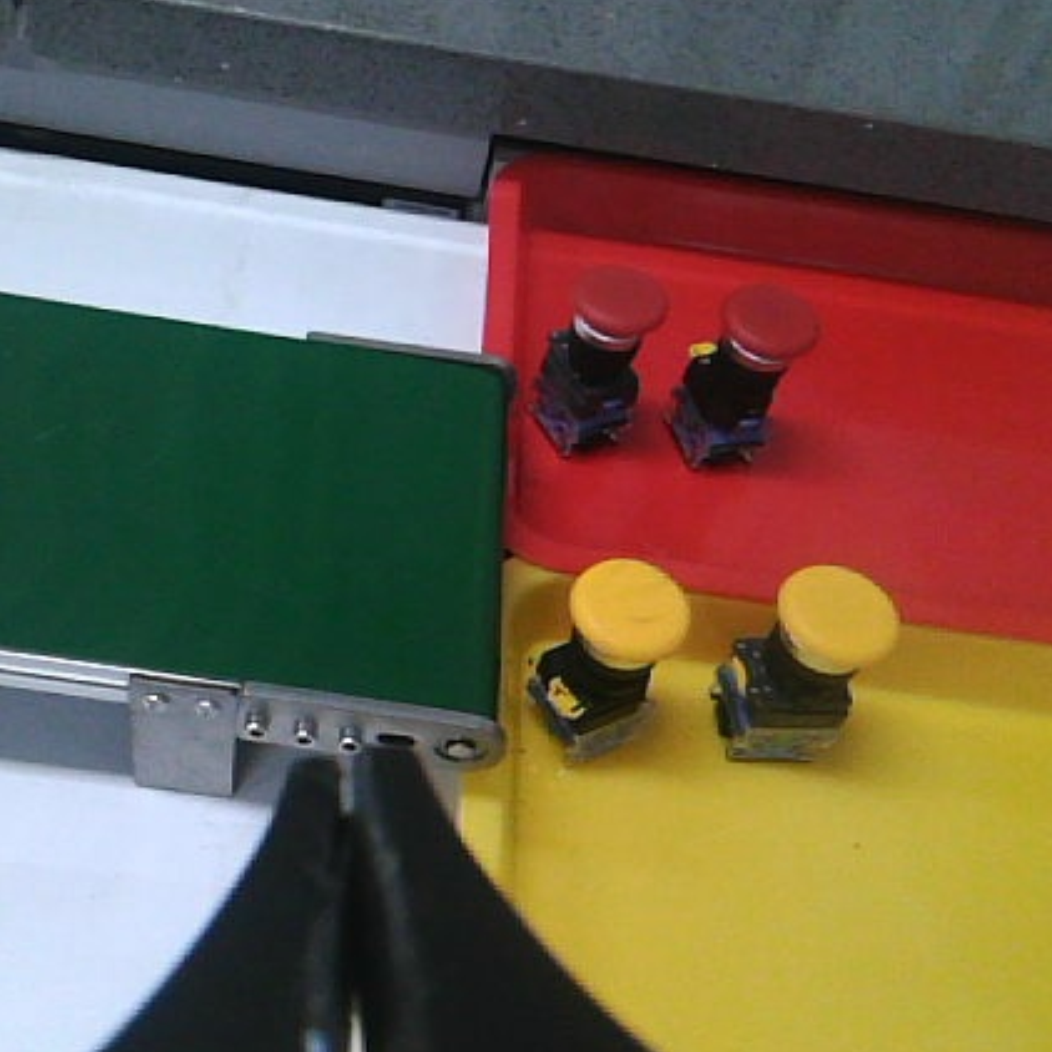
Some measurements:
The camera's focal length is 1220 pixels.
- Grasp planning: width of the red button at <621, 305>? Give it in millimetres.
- 35 mm
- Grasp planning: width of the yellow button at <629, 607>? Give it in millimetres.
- 35 mm
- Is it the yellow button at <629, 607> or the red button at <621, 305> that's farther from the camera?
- the red button
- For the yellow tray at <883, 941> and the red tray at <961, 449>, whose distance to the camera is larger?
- the red tray
